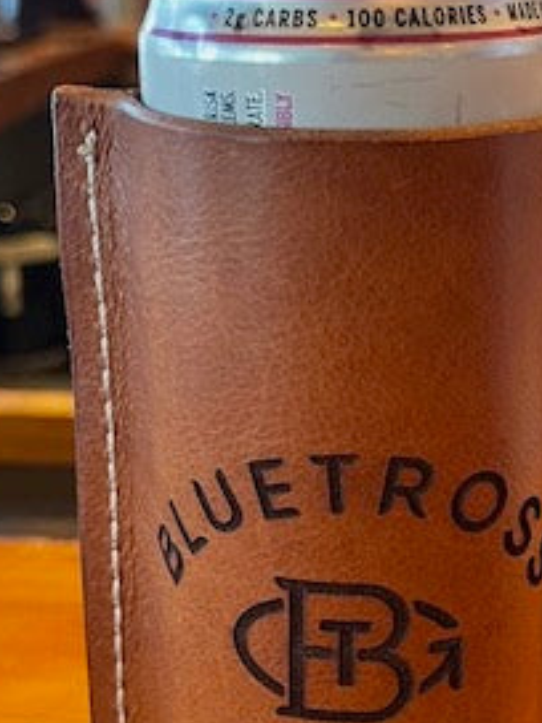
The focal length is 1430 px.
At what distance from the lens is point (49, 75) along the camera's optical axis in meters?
1.84

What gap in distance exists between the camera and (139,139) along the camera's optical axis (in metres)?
0.33

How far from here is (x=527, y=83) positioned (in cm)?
32

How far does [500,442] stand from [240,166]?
0.09m

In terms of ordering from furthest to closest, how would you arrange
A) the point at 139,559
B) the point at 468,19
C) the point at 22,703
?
the point at 22,703 → the point at 139,559 → the point at 468,19

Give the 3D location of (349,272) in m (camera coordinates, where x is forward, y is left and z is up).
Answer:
(0.32, -0.02, 0.02)

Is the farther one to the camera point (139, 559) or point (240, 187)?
point (139, 559)

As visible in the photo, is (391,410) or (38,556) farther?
(38,556)

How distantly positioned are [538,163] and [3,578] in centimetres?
37

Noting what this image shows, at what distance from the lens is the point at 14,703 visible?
1.72 ft

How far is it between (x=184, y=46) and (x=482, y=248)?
81 mm

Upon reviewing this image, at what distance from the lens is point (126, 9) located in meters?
2.29

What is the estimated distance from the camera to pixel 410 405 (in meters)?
0.33

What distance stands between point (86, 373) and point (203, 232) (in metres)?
0.07

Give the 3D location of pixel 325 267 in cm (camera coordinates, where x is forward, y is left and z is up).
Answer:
(32, -1, 2)

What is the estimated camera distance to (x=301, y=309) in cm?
32

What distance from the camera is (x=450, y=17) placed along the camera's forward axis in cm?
31

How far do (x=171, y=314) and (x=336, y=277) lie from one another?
43 millimetres

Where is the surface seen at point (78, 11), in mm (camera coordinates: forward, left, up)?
(2234, 294, 534)

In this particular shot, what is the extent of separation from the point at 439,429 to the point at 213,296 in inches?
2.4

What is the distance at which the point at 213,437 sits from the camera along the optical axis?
34 centimetres

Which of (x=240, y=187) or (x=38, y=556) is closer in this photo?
(x=240, y=187)

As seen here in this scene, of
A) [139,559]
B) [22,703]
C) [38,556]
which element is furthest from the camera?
[38,556]
